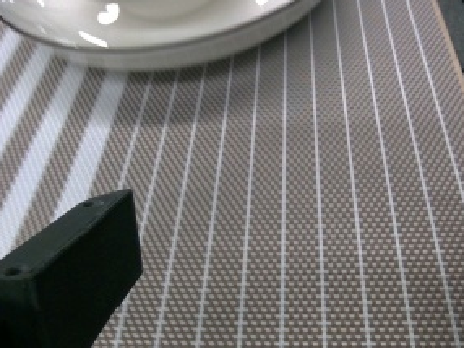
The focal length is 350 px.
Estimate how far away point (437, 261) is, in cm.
11.5
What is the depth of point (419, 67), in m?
0.160
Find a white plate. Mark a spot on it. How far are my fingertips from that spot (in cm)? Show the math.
Where the fingertips would meet: pixel (309, 199), depth ≈ 11.2 cm
White plate: pixel (177, 28), depth ≈ 17.9 cm
Ahead = object depth - fingertip depth = 17.9 - 11.2 = 6.7 cm
Right of the fingertips ≈ -6.2 cm
Down from the fingertips ≈ -8.3 cm
Straight-line distance = √(ahead² + right² + down²) = √(6.7² + (-6.2)² + (-8.3)²) = 12.3 cm
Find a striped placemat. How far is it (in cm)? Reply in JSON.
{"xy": [297, 153], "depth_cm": 14.1}
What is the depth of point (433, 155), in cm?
13.6
